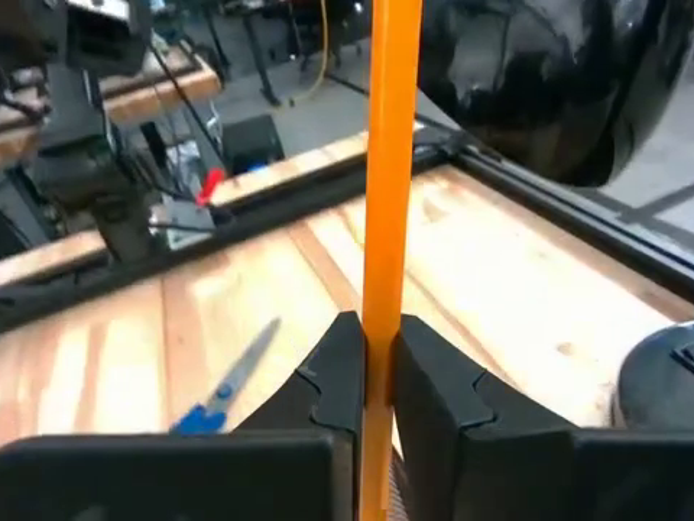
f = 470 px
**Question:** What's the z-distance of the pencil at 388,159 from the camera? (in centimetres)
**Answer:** Roughly 8.4 centimetres.

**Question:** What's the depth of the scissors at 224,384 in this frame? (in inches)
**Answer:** It's 13.4 inches away.

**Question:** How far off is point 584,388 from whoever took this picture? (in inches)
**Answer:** 11.1 inches, roughly.

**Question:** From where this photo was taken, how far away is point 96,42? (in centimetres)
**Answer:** Depth: 24.9 centimetres.

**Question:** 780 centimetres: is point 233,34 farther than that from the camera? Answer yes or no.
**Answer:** No.

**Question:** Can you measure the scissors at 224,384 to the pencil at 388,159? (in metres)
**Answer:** The distance is about 0.293 metres.

